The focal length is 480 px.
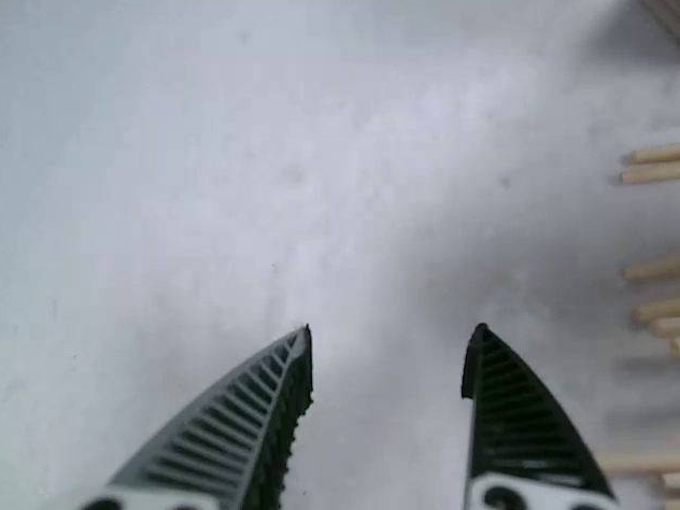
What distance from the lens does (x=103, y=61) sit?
253 millimetres

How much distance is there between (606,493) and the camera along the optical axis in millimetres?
76

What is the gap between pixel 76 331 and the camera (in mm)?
207

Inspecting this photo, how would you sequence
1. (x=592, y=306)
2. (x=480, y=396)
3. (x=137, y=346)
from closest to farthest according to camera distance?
(x=480, y=396) < (x=592, y=306) < (x=137, y=346)

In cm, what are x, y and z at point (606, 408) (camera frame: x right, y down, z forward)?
(7.3, 4.2, 13.3)

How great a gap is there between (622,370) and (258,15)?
0.20 meters

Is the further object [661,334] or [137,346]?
[137,346]

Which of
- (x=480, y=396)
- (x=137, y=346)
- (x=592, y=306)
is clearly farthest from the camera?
(x=137, y=346)

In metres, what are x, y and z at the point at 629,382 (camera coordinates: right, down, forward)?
(0.079, 0.035, 0.133)

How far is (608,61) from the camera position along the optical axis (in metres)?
0.16

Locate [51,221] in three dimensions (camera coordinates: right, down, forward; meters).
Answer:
(-0.138, -0.016, 0.233)

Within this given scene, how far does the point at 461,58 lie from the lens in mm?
180

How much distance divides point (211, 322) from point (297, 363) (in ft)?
0.27

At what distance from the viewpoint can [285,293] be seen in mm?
178

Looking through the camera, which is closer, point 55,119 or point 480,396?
point 480,396

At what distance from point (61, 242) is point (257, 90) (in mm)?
115

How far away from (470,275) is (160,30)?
199mm

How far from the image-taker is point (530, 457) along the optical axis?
84 millimetres

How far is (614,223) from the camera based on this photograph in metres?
0.15

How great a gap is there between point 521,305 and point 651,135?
6.5 cm

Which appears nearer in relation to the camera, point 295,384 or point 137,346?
point 295,384

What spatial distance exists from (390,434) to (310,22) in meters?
0.17

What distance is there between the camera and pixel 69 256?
22.2 centimetres
